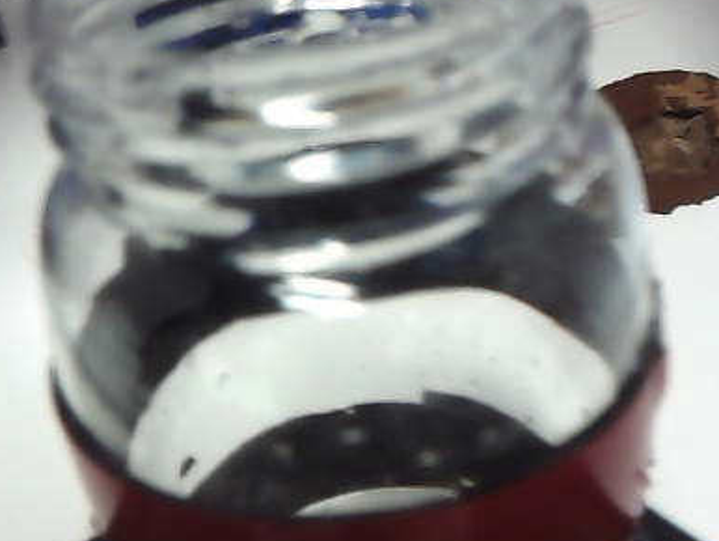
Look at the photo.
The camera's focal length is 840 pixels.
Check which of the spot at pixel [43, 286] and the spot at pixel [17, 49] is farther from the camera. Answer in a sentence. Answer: The spot at pixel [17, 49] is further away.
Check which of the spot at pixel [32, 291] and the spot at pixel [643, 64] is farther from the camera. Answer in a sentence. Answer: The spot at pixel [643, 64] is further away.
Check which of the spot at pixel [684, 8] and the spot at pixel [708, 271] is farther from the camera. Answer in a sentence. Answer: The spot at pixel [684, 8] is further away.
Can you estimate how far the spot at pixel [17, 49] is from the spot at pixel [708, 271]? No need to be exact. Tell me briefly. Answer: approx 36 cm
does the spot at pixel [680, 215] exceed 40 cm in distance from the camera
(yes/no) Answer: No.
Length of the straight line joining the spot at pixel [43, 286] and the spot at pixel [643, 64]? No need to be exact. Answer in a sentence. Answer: It's about 24 cm.
